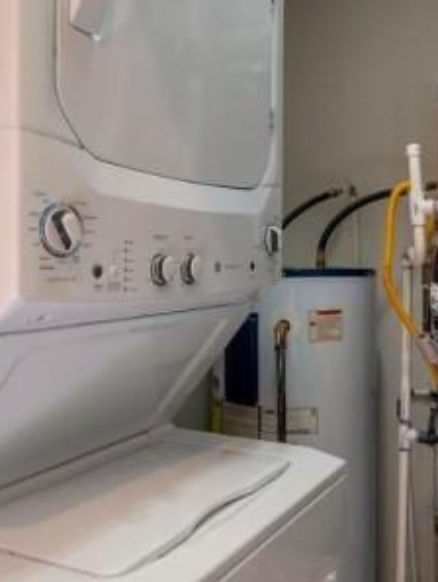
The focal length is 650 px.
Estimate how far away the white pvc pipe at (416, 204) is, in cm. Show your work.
Edges: (417, 142), (422, 264)
Real size ~ 35.9 cm
Size in pixels = sqrt((422 - 417)**2 + (264 - 142)**2) = 122 px
Depth = focal length * real size / size in pixels = 650 * 35.9 / 122 = 191.3 cm
